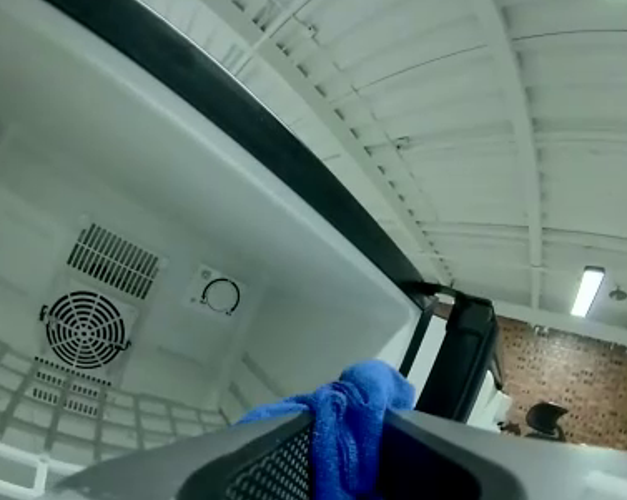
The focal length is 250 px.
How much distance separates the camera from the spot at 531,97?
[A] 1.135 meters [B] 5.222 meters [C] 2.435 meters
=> [A]
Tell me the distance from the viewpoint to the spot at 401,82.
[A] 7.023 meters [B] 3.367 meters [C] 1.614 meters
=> [C]
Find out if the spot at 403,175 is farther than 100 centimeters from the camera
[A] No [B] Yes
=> [B]
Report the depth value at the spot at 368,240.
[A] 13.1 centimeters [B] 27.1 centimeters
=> [A]
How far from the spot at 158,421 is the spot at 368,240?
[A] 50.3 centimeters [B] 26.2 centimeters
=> [B]
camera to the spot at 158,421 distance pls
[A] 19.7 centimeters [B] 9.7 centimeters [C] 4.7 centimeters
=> [A]
